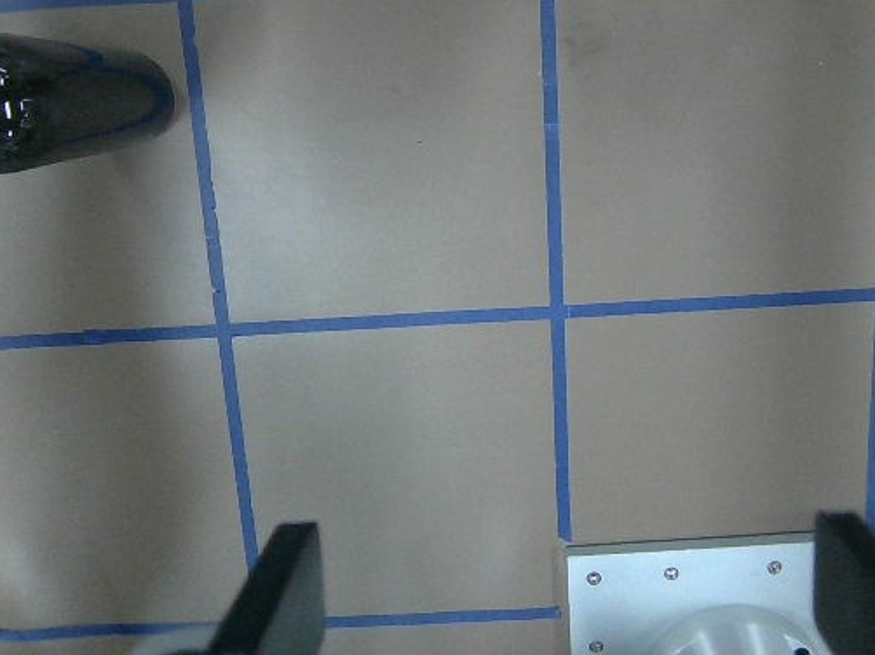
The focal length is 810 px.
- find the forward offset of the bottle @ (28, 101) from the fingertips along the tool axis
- Around 0.248 m.
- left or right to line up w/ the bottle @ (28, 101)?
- Left.
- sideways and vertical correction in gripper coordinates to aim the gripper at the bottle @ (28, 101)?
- Left 0.247 m, then up 0.103 m.
